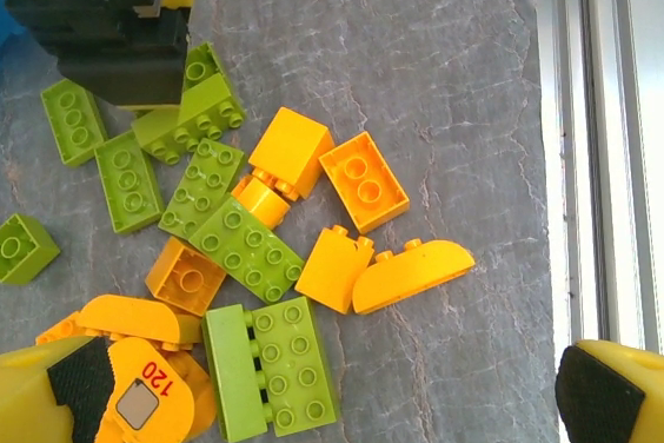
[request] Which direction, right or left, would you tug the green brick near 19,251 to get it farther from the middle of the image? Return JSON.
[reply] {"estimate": "left"}
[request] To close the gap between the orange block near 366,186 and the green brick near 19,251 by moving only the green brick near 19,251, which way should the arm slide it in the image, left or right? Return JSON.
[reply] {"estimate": "right"}
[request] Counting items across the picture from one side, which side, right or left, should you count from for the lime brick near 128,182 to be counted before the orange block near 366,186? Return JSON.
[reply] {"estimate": "left"}
